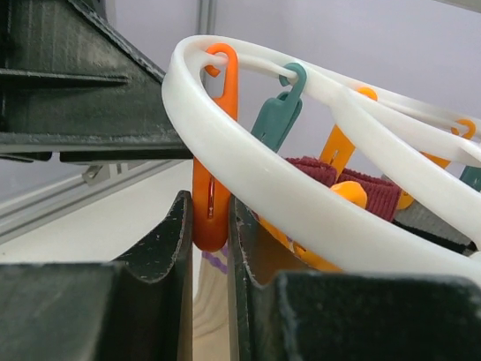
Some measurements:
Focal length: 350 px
Q: how far are the fingertips from the orange clip at (211,197)? Use a full sentence.
From the fingertips, the distance to the orange clip at (211,197) comes to 2.2 cm.

